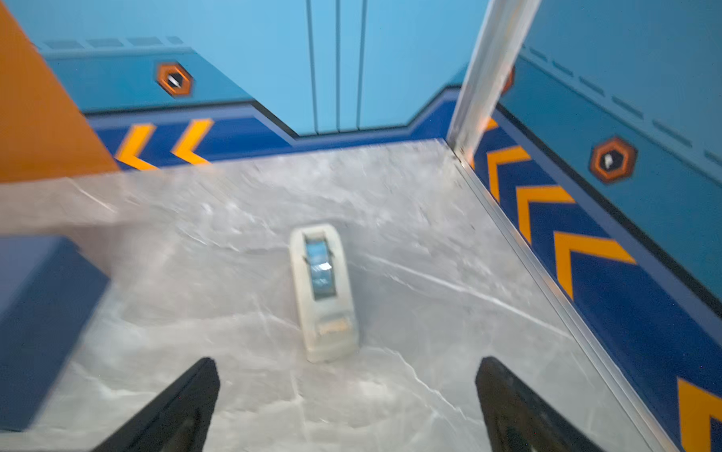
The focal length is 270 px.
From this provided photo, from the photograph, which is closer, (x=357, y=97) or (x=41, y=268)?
(x=41, y=268)

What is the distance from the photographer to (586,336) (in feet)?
0.974

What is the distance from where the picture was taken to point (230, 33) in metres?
0.326

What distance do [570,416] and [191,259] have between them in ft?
1.314

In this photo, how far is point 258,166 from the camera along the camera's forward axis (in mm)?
412

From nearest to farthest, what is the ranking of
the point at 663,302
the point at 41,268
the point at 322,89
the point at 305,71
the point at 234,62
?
1. the point at 41,268
2. the point at 663,302
3. the point at 234,62
4. the point at 305,71
5. the point at 322,89

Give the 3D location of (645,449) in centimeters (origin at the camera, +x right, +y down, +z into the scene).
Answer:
(23.1, 17.0, 23.8)

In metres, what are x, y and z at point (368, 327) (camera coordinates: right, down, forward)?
(0.006, 0.095, 0.277)

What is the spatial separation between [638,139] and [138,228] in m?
0.563

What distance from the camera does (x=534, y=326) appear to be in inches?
11.50

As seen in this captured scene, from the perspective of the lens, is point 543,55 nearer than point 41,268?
No

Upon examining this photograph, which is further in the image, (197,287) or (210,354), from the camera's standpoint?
(197,287)

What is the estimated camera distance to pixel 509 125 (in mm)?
421

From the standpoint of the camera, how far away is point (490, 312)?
0.974ft

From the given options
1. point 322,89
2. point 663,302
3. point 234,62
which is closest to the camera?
point 663,302

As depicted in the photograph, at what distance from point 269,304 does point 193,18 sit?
0.330 metres

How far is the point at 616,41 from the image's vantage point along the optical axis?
284mm

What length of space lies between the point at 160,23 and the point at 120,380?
363 millimetres

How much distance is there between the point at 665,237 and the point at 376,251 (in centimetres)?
27.2

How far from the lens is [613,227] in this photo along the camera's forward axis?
30.5 cm

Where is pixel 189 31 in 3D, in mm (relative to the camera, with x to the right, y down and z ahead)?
(-212, -225, 314)

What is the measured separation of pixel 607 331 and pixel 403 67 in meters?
0.411

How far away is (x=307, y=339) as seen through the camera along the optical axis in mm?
242
